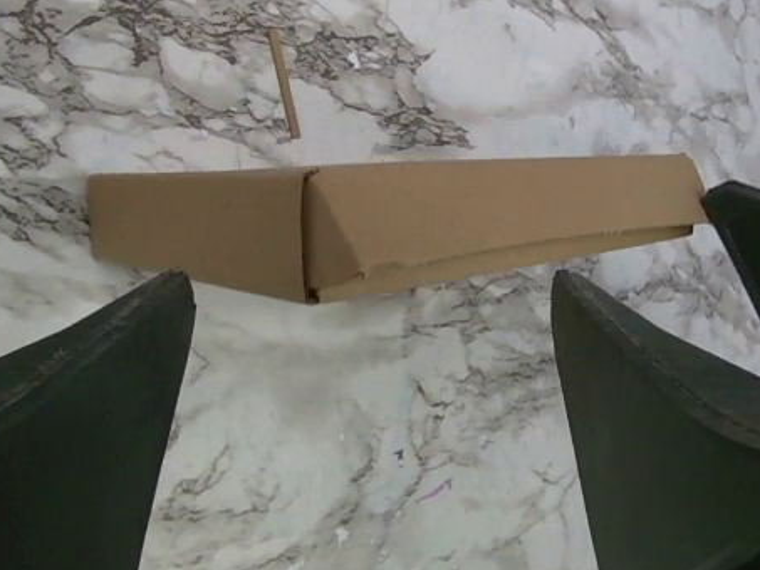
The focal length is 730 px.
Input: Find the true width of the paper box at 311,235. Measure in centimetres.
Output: 3.2 centimetres
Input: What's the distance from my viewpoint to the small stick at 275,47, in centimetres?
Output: 32.5 centimetres
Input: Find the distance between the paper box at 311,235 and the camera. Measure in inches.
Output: 6.9 inches
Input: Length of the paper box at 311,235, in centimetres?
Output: 22.8 centimetres
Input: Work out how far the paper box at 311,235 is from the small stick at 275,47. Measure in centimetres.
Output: 17.1 centimetres
